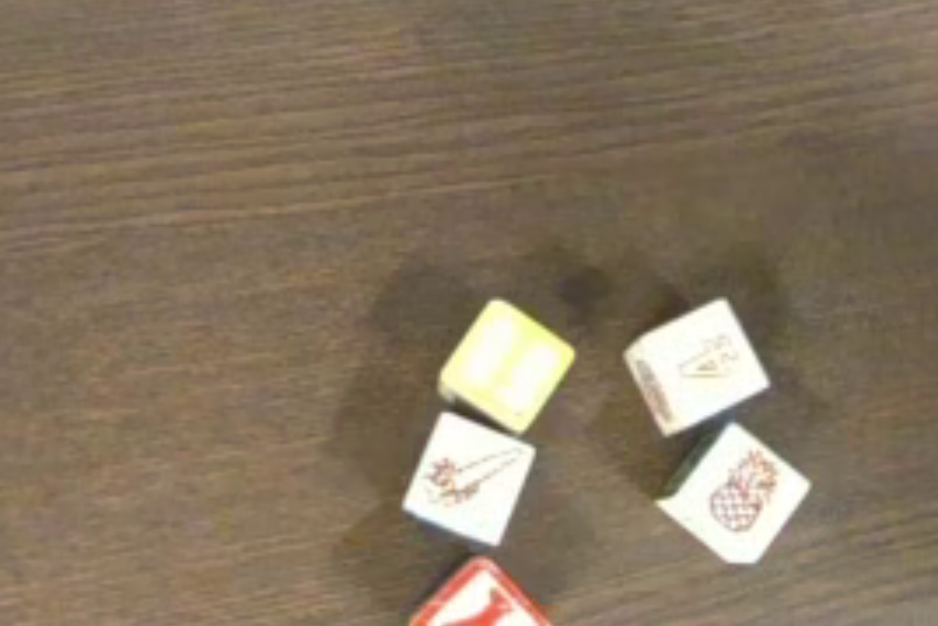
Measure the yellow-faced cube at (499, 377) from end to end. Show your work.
True size: about 3.1 cm
Edge pixels: (478, 411), (536, 323)
Size in the image = sqrt((536 - 478)^2 + (411 - 323)^2) = 105 px
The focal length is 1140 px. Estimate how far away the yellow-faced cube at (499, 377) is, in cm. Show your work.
Depth = focal length * true size / size in the image = 1140 * 3.1 / 105 = 33.7 cm
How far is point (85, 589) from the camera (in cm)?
34.4
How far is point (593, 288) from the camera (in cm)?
37.7
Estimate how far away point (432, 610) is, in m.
0.322
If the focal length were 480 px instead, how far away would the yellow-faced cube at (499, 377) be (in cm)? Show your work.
Depth = focal length * true size / size in the image = 480 * 3.1 / 105 = 14.2 cm
